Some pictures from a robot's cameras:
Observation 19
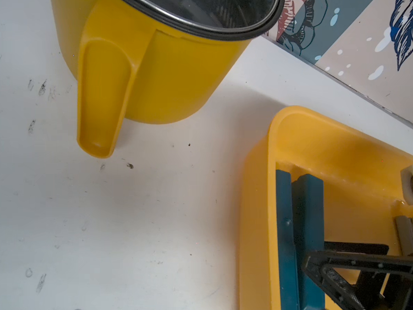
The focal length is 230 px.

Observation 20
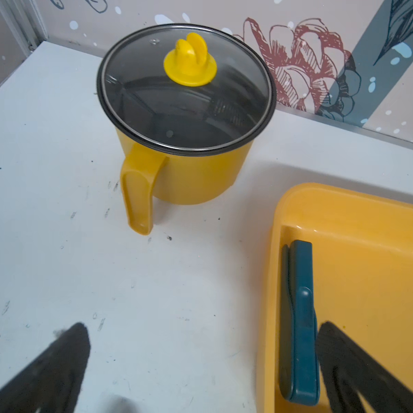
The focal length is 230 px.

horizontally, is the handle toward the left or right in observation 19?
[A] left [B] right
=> A
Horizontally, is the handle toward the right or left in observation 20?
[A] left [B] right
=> A
